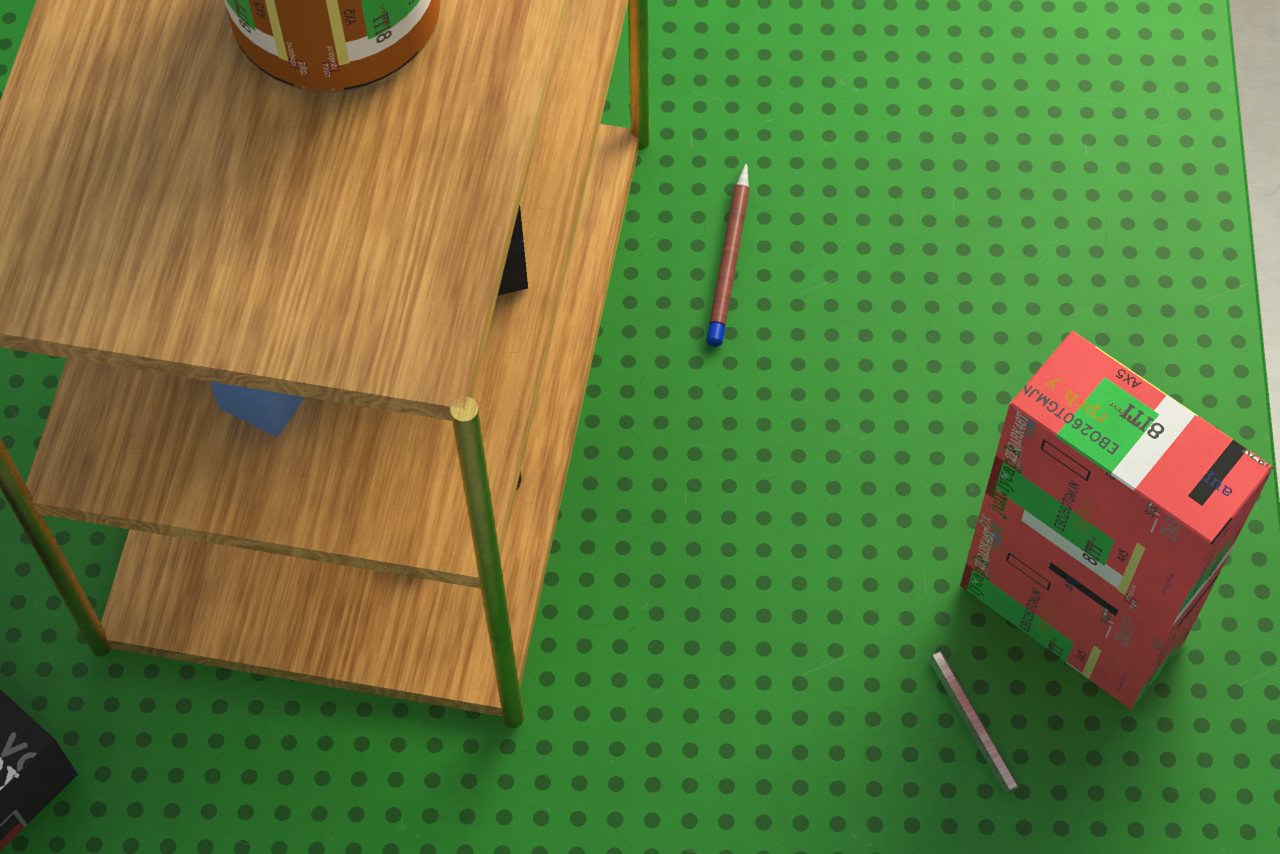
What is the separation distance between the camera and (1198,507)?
0.92m

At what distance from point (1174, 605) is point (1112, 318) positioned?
222mm

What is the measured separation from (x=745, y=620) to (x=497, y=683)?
0.12m

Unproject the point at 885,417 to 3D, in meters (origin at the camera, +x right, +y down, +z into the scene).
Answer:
(0.112, -0.004, 1.131)

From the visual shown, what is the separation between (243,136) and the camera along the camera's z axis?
0.85 metres

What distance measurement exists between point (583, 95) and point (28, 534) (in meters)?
0.29

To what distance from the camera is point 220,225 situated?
837mm

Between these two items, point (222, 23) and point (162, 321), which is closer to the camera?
point (162, 321)

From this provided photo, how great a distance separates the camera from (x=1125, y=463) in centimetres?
92.3

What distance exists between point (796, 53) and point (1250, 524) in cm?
32.0

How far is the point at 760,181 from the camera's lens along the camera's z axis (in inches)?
46.75

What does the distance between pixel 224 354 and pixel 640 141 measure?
1.360 ft

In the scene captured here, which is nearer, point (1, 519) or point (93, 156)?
point (93, 156)

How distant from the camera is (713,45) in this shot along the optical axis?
4.012 feet

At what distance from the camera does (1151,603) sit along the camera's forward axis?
97.8 centimetres

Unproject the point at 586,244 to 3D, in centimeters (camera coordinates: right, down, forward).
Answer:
(-2.5, -8.5, 116.1)

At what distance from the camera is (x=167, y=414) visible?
3.163 feet

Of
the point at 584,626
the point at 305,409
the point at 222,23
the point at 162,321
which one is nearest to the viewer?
the point at 162,321

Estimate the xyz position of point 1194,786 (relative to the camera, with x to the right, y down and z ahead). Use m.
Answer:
(0.235, 0.152, 1.051)

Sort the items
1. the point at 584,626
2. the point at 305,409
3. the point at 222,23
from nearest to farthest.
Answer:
the point at 222,23 → the point at 305,409 → the point at 584,626

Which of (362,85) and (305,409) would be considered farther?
(305,409)

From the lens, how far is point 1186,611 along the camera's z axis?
993 millimetres

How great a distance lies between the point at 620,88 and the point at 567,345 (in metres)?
0.15
